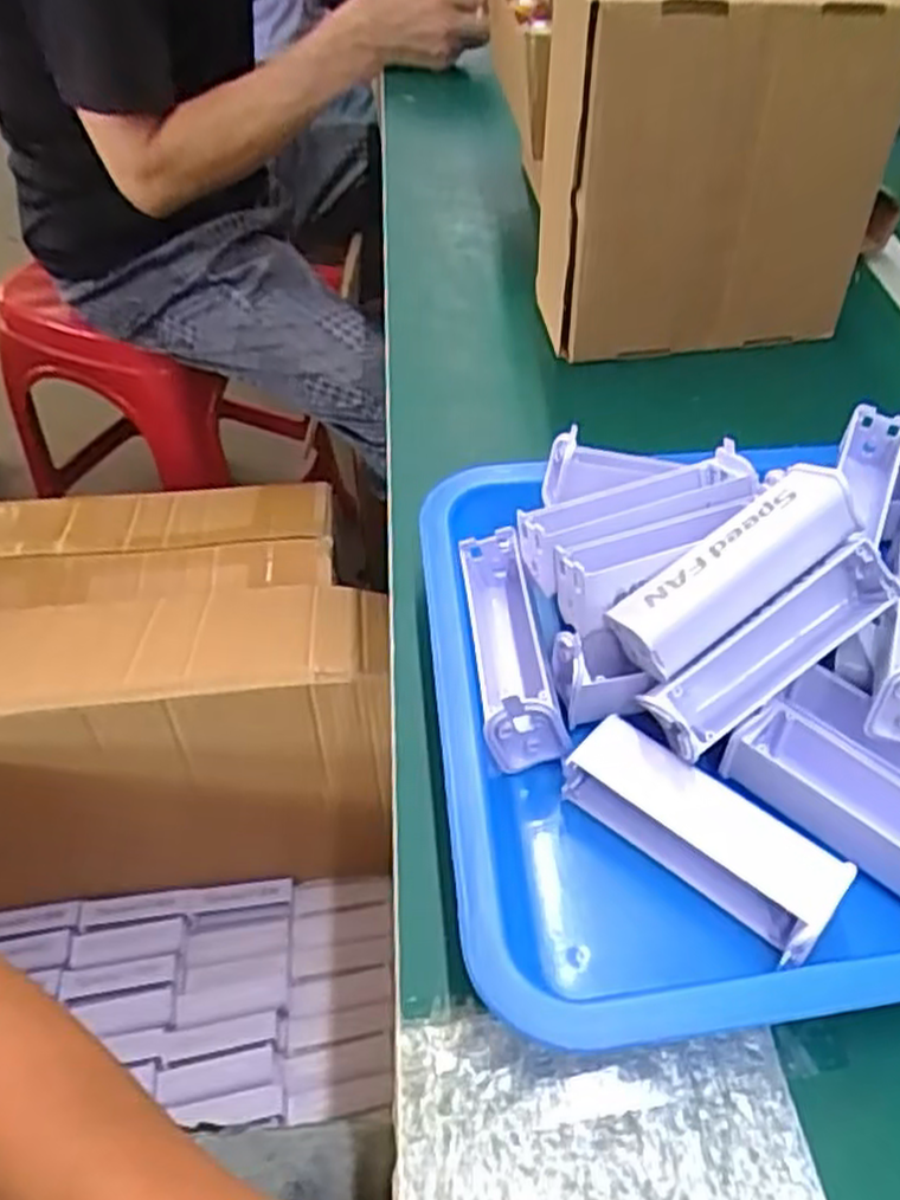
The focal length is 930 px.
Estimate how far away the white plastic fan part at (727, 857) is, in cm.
32.9
